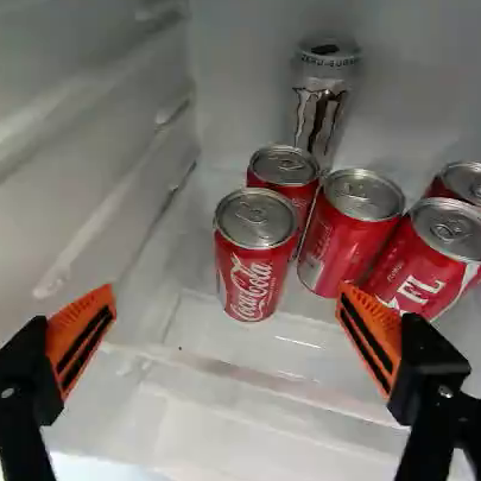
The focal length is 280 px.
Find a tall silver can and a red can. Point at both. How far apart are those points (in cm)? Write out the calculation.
Tall silver can: pixel (318, 105), depth ≈ 25.5 cm
Red can: pixel (253, 272), depth ≈ 18.2 cm
Offset in the image plane ≈ 15.5 cm
Depth offset = 25.5 − 18.2 = 7.3 cm
Straight-line distance = √(offset in the image plane² + depth offset²) = √(15.5² + 7.3²) = 17.1 cm
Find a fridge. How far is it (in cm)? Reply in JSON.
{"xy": [116, 157], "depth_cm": 22.6}
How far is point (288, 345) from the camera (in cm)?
42.5
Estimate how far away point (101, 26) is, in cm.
18.2
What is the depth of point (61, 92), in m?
0.16
